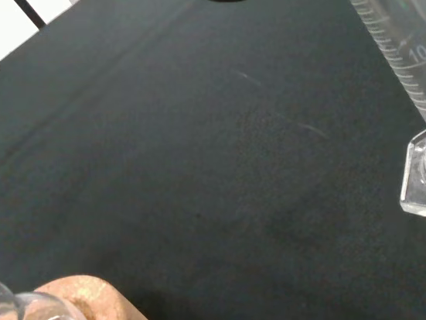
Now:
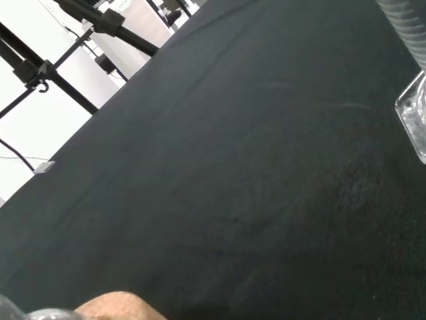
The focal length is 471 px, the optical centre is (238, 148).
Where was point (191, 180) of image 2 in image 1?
[151, 157]
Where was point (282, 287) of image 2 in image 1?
[238, 294]
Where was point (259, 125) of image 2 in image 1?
[224, 118]
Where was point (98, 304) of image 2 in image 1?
[73, 284]
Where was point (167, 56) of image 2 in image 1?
out of view
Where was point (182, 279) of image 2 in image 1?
[141, 261]
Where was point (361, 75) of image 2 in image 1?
[326, 100]
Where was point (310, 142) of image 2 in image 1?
[273, 155]
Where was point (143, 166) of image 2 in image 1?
[96, 123]
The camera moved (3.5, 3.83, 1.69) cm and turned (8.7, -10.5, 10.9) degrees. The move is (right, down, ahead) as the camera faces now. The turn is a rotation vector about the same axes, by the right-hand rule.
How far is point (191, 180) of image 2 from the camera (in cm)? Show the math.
Same point in image 1: (151, 157)
Lens distortion: small
Corrected for the turn = (151, 157) rotated by (-8.7, 10.5, -10.9) degrees = (247, 237)
Parallax in y = 237 - 180 = 57 px
Pixels from centre = 237 - 148 = 89 px
Depth = (focal length * move down - pixels from centre * move ahead) / parallax = (471 * 3.83 - 89 * 1.69) / 57 = (1803.93 - 150.41) / 57 = 1653.52 / 57 = 29.0 cm
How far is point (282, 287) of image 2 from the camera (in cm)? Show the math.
Same point in image 1: (238, 294)
Lens distortion: small
Corrected for the turn = (238, 294) rotated by (-8.7, 10.5, -10.9) degrees = (365, 370)
Parallax in x = 365 - 282 = 83 px
Pixels from centre = 365 - 238 = 127 px
Depth = (focal length * move right - pixels from centre * move ahead) / parallax = (471 * 3.5 - 127 * 1.69) / 83 = (1648.5 - 214.63) / 83 = 1433.87 / 83 = 17.3 cm
